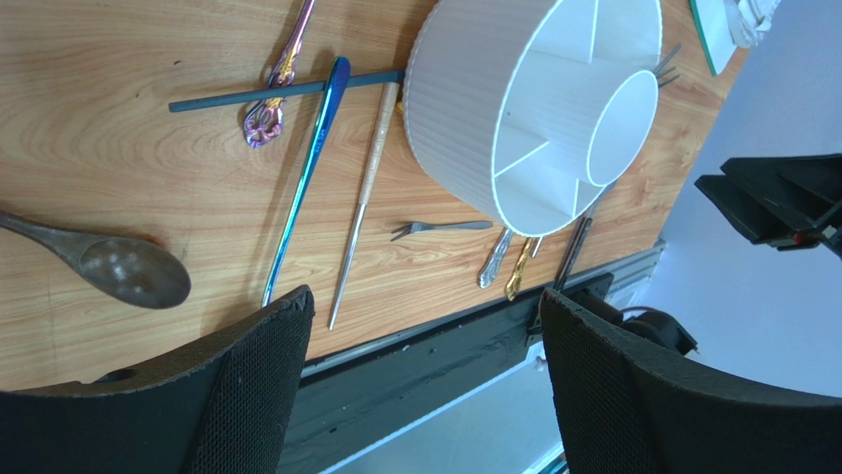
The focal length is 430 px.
The white partitioned holder at (x=530, y=87) lies roughly 14 centimetres from the fingertips.
The iridescent spoon at (x=264, y=117) lies roughly 14 centimetres from the fingertips.
The blue iridescent utensil at (x=340, y=74) lies roughly 14 centimetres from the fingertips.
